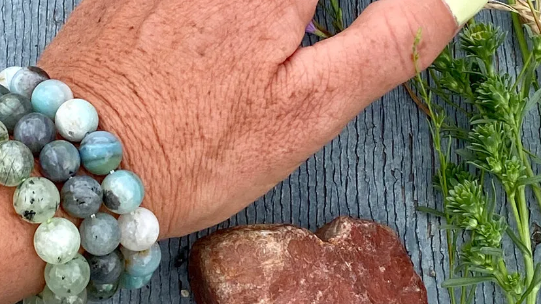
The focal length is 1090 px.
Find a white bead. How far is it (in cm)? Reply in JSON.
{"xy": [57, 241], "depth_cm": 27.2}
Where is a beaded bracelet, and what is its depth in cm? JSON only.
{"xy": [41, 195], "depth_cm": 27.0}
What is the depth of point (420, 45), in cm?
29.7
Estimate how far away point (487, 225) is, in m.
0.303
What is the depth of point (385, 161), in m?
0.355
